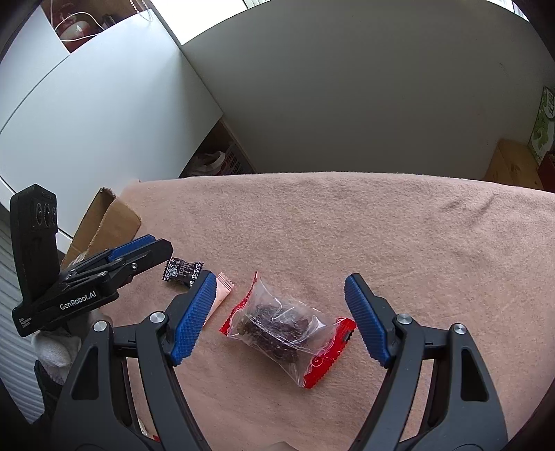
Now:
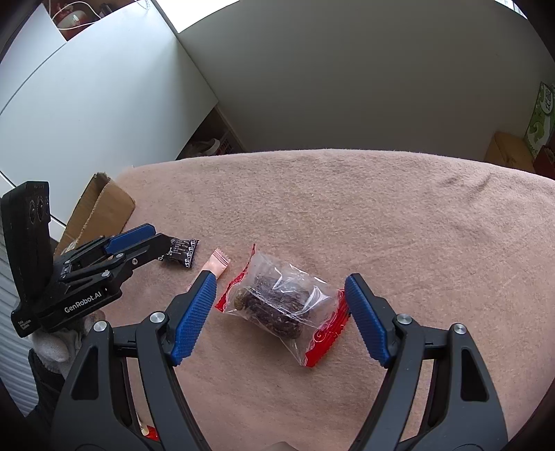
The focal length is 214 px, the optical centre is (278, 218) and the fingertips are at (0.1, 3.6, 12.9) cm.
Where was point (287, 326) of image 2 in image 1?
[285, 353]
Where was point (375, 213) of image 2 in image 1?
[376, 241]
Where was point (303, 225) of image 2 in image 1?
[304, 252]
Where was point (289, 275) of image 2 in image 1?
[289, 305]
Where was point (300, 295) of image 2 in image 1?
[298, 324]
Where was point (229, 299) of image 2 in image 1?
[232, 324]
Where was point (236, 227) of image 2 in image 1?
[240, 252]
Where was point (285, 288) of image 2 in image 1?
[284, 317]
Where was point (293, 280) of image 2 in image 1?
[292, 309]
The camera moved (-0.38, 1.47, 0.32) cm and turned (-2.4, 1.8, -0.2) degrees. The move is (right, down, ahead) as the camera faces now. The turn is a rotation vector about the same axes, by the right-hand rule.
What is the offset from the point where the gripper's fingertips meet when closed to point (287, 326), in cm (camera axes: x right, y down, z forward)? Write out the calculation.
Same point in image 1: (285, 353)
Lens distortion: too large to triangulate
Estimated depth: about 11.1 cm
Right of the camera: about 0.5 cm
Down from the camera: about 6.1 cm
From the fingertips = (right, down, depth) - fingertips = (0.5, 6.1, 11.1) - (0.1, 3.6, 12.9) = (0.4, 2.5, -1.8) cm
Would closing now pinch that exact spot? no
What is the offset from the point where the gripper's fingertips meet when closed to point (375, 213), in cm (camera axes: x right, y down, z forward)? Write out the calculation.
Same point in image 1: (376, 241)
Lens distortion: too large to triangulate
Estimated depth: about 14.6 cm
Right of the camera: about 7.1 cm
Down from the camera: about -0.4 cm
From the fingertips = (right, down, depth) - fingertips = (7.1, -0.4, 14.6) - (0.1, 3.6, 12.9) = (7.0, -4.0, 1.7) cm
Would closing now pinch that exact spot? no
